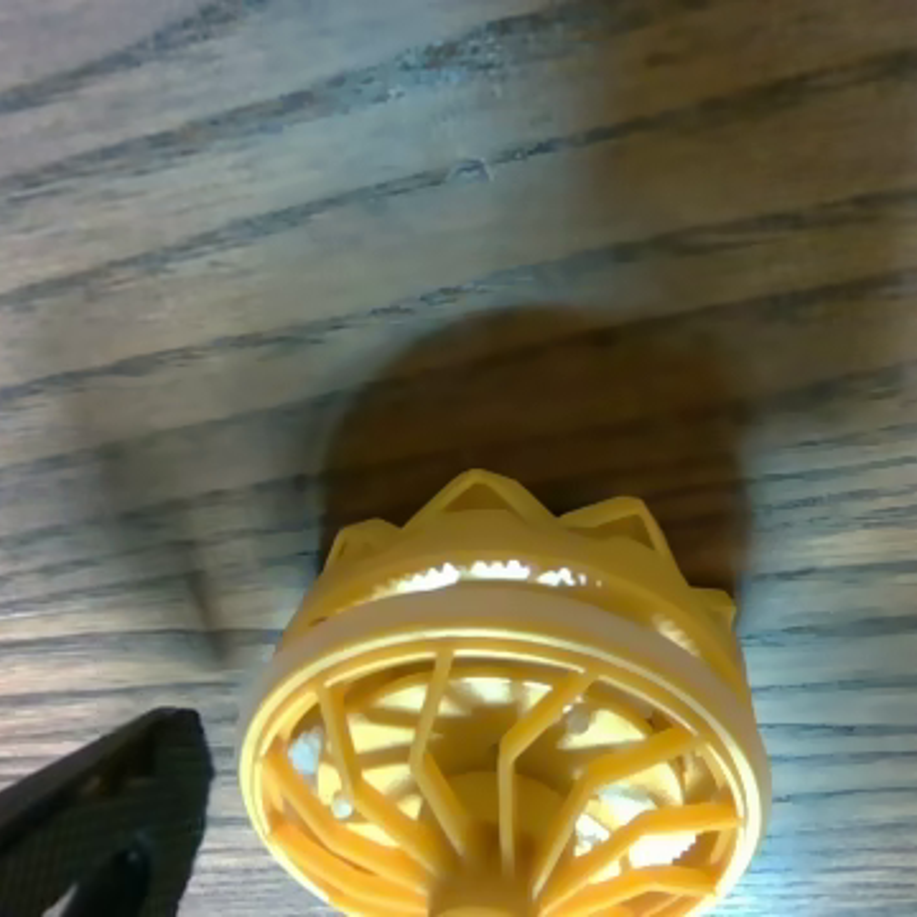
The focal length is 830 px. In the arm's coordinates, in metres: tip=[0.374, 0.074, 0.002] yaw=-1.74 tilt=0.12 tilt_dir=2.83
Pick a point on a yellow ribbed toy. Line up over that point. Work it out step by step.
Yellow ribbed toy: at (508, 701)
Where the gripper would land: (581, 694)
Gap right in the image: about -0.006 m
Gap up in the image: about 0.023 m
Image right, in the arm's axes = (cos(yaw), sin(yaw)) = (cos(-1.74), sin(-1.74)) = (-0.168, -0.986)
Image up, in the arm's axes = (-sin(yaw), cos(yaw)) = (0.986, -0.168)
Move = gap right * image right + gap up * image up = -0.006 * (-0.168, -0.986) + 0.023 * (0.986, -0.168) = (0.024, 0.002) m
Goal = tip + move = (0.374, 0.074) + (0.024, 0.002) = (0.398, 0.076) m
Distance to move = sqrt(0.024^2 + 0.002^2) = 0.024 m
Lined up before the move (within 0.02 m)? 0.024 >= 0.02, so no
